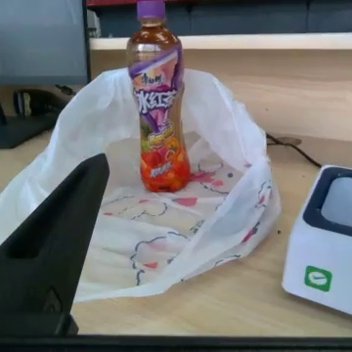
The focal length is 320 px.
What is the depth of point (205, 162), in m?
0.49
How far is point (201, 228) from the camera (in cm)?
32.0
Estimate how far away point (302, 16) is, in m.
1.75
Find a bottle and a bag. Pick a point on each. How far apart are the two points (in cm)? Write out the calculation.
Bottle: at (158, 103), depth ≈ 37.7 cm
Bag: at (144, 245), depth ≈ 31.8 cm
Difference across the image ≈ 15.5 cm
Depth difference = 37.7 − 31.8 = 5.9 cm
Distance = √(difference across the image² + depth difference²) = √(15.5² + 5.9²) = 16.6 cm
